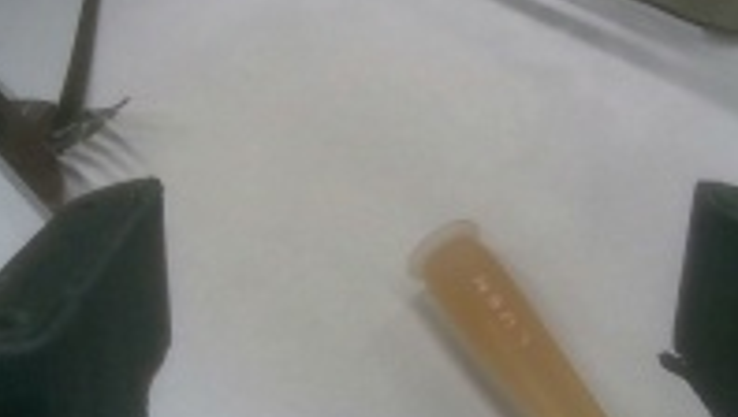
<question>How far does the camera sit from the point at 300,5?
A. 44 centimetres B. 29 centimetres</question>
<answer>B</answer>
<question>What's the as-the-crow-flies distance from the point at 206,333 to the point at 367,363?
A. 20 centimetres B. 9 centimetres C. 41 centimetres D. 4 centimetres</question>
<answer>D</answer>
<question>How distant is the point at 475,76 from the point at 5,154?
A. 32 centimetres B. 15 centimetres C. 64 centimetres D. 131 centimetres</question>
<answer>B</answer>
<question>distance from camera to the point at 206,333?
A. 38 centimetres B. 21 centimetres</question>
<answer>B</answer>
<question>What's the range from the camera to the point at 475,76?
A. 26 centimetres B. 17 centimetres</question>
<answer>A</answer>
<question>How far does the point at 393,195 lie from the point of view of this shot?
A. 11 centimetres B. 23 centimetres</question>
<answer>B</answer>
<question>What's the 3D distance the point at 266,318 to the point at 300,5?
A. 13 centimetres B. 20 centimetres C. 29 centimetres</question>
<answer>A</answer>
